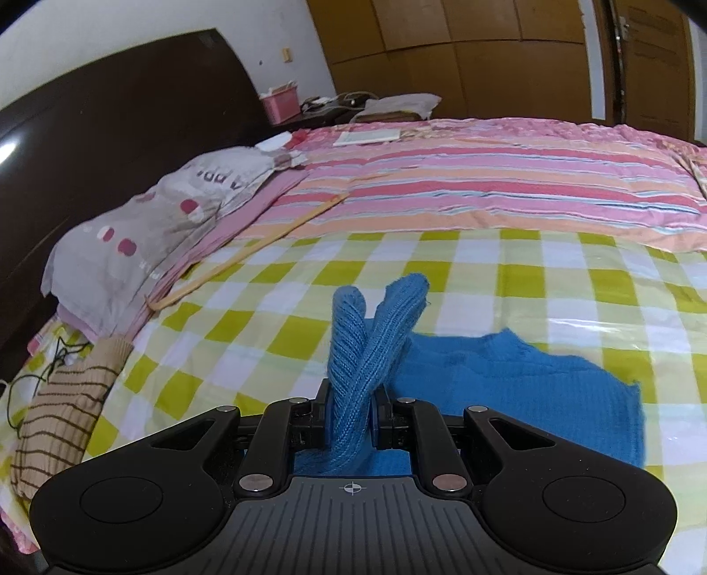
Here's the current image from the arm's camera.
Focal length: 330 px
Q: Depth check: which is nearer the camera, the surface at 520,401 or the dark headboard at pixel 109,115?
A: The surface at 520,401.
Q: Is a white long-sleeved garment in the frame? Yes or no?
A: No.
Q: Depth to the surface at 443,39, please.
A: 1535 millimeters.
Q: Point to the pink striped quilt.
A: 486,181
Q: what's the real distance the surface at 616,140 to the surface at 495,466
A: 1012 millimeters.
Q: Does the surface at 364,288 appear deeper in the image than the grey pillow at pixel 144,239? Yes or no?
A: No.
